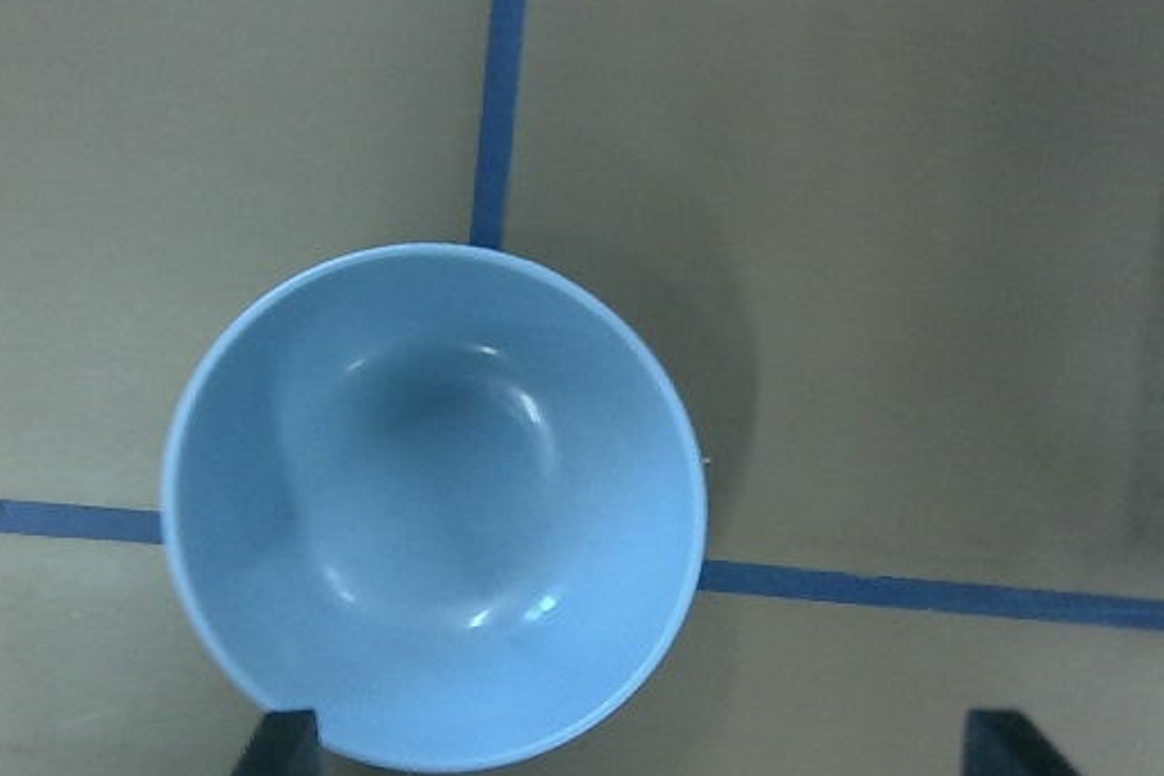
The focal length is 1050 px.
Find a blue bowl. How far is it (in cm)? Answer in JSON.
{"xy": [436, 498], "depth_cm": 31.8}
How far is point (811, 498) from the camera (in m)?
0.322
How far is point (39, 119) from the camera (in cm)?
30.4
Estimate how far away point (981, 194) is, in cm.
31.2
